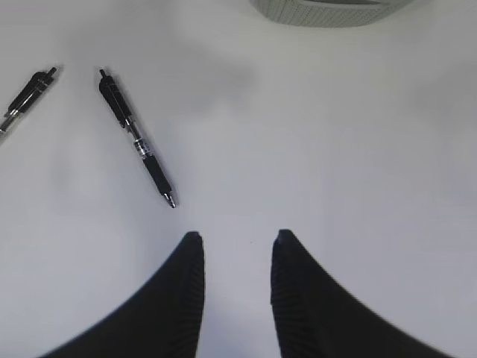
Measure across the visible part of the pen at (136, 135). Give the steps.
True size ≈ 12.8 cm
Edges: (102, 77), (172, 196)
Size in the image = √((172 - 102)² + (196 - 77)²) = 138 px
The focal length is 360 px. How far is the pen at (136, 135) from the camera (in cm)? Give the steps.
Distance from the camera = focal length · true size / size in the image = 360 · 12.8 / 138 = 33.4 cm
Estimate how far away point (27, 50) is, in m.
0.348
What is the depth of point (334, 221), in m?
0.360
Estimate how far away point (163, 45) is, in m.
0.354
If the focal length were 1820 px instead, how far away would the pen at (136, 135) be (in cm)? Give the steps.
Distance from the camera = focal length · true size / size in the image = 1820 · 12.8 / 138 = 168.8 cm
